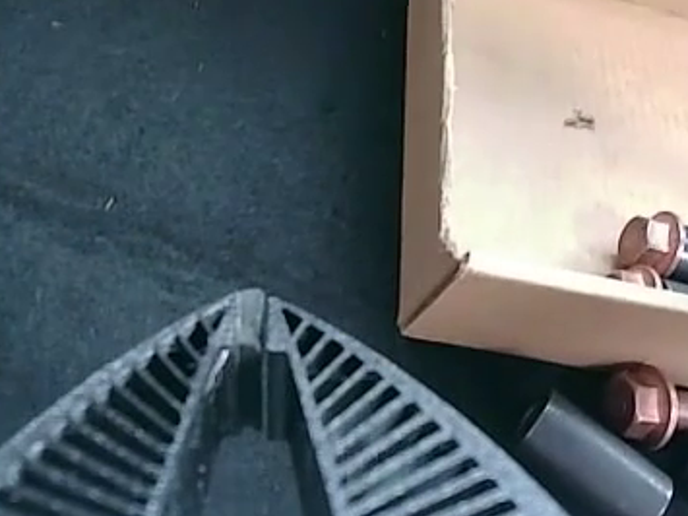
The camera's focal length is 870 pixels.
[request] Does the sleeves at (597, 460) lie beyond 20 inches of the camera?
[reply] no
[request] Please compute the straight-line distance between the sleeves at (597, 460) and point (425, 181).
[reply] 4.0 inches
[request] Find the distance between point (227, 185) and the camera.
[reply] 11.8 inches
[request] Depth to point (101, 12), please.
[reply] 12.9 inches
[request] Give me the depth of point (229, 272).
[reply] 11.1 inches
